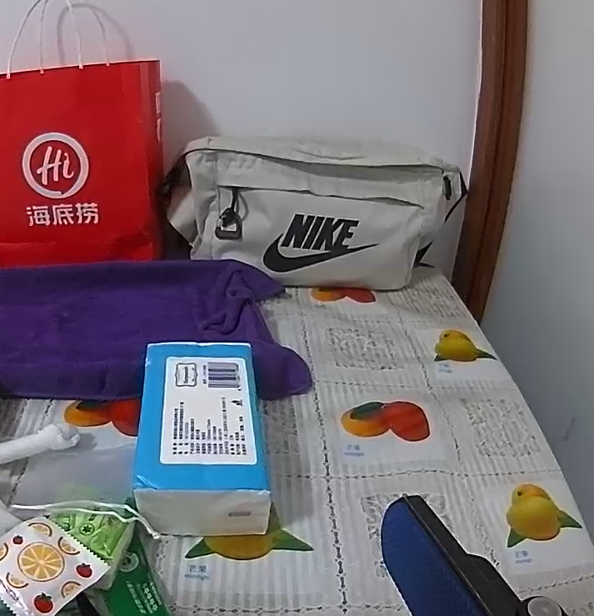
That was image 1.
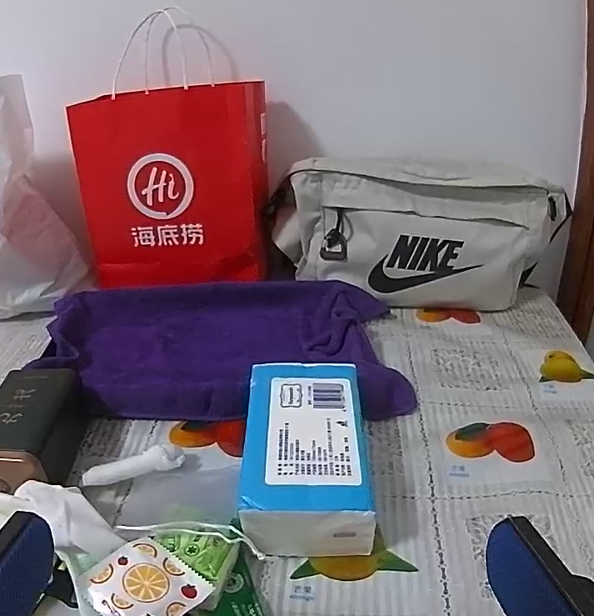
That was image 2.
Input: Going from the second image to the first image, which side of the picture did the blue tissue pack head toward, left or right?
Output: left
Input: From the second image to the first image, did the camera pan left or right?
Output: right
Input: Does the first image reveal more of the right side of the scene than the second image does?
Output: yes
